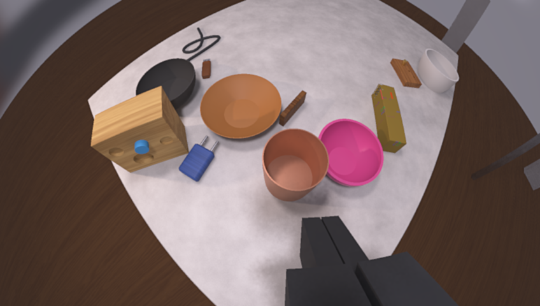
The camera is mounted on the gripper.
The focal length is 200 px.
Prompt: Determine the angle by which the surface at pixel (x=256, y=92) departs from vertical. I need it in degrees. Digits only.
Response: 51

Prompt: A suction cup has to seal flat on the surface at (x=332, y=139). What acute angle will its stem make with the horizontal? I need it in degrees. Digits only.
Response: 41

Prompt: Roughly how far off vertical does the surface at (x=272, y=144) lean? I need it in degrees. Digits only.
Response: 1

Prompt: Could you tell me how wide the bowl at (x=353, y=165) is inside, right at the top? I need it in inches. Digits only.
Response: 3

